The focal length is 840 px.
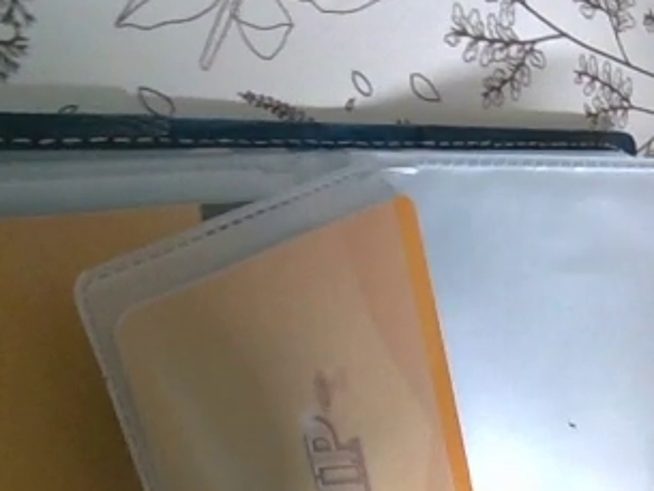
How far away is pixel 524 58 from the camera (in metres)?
0.15

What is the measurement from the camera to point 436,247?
13.4 centimetres

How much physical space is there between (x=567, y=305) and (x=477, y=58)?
0.151 ft

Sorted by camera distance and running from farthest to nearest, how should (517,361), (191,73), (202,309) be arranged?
(517,361), (191,73), (202,309)

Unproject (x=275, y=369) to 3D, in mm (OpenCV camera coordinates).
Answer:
(-6, 16, 104)

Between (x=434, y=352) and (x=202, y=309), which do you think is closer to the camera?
(x=202, y=309)

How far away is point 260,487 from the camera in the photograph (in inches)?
3.98

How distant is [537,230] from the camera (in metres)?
0.14

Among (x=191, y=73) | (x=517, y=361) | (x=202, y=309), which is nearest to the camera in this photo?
(x=202, y=309)

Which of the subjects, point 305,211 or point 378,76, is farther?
point 378,76

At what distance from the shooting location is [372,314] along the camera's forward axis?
0.391 ft

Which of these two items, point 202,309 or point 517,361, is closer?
point 202,309

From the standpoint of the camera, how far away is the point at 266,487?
10.2 centimetres

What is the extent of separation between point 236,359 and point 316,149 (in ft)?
0.14

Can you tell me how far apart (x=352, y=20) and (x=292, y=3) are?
0.01m

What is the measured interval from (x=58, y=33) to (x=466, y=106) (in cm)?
7.0

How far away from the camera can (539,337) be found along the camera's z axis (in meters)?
0.14

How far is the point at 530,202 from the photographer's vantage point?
0.14 meters

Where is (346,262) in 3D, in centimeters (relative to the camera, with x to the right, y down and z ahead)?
(0.3, 0.3, 11.6)

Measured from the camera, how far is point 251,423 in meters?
0.10

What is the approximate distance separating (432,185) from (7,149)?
6.3cm

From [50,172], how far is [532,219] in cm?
7.8

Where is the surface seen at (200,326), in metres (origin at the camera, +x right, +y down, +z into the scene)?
(-0.014, 0.009, 0.096)
